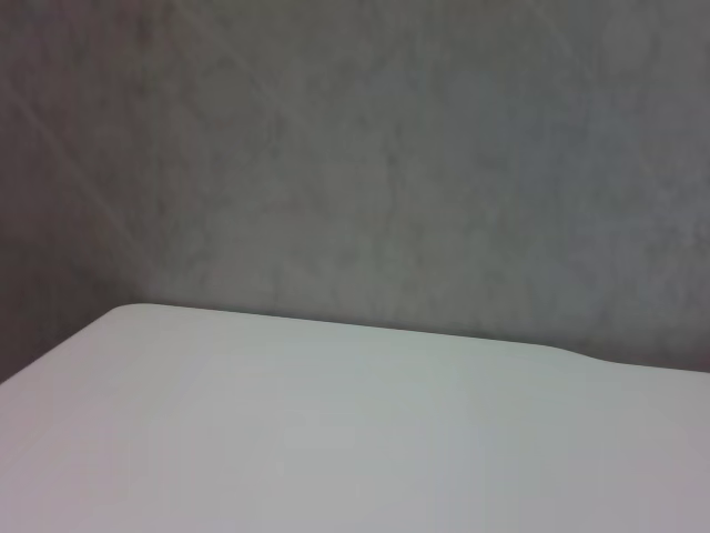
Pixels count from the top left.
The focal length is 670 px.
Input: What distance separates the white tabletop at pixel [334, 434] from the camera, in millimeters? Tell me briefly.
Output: Measured from the camera, the white tabletop at pixel [334, 434] is 395 millimeters away.
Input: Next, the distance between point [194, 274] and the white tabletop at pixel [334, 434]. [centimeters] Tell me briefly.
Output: The white tabletop at pixel [334, 434] lies at a distance from point [194, 274] of about 24.7 centimeters.
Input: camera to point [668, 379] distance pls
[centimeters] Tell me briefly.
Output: From the viewpoint of this photo, point [668, 379] is 51.6 centimeters away.
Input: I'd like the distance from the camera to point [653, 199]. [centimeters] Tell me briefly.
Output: Looking through the camera, point [653, 199] is about 52.9 centimeters away.
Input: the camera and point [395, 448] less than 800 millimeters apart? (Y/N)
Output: Y
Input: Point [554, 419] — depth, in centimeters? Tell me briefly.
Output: The estimated depth of point [554, 419] from the camera is 43.7 centimeters.
